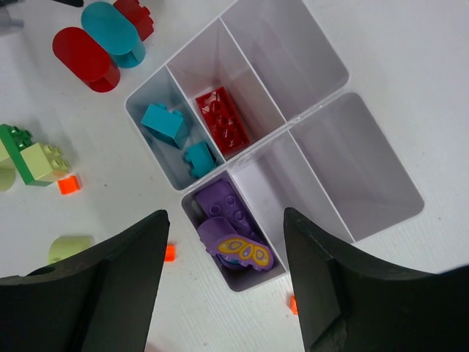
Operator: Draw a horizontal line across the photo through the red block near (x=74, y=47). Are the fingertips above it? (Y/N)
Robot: N
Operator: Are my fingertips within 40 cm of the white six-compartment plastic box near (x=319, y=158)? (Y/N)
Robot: Y
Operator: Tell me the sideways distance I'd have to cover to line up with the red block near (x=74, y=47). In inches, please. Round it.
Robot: 6 in left
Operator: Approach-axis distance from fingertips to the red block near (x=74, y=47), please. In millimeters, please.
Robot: roughly 199 mm
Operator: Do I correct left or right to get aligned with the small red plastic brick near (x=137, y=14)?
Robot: left
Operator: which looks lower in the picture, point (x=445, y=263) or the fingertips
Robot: point (x=445, y=263)
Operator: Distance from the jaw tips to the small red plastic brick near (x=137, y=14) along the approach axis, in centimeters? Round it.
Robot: roughly 24 cm
